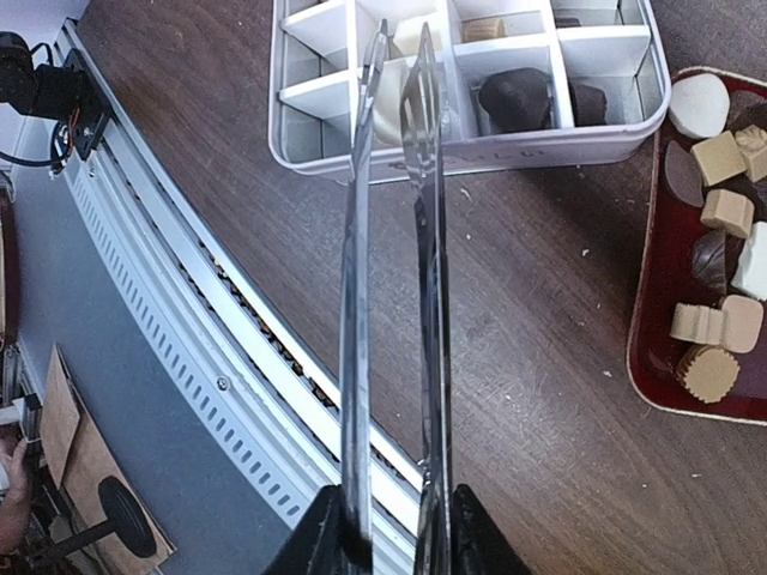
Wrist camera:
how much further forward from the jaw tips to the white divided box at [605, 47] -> To be level with the white divided box at [605, 47], the gripper must still advance 0.103 m.
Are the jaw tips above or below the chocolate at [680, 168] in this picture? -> The jaw tips appear below the chocolate at [680, 168] in the picture.
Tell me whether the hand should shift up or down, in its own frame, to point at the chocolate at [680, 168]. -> For pointing at the chocolate at [680, 168], the required vertical shift in gripper coordinates is up.
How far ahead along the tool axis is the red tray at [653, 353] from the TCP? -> The red tray at [653, 353] lies ahead of the gripper tips, along the gripper axis, by 0.083 m.
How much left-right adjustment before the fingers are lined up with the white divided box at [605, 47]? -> The left/right displacement of the white divided box at [605, 47] relative to the tool tip is 0.090 m right.
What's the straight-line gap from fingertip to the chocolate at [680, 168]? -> The distance from the fingertips to the chocolate at [680, 168] is 0.182 m.
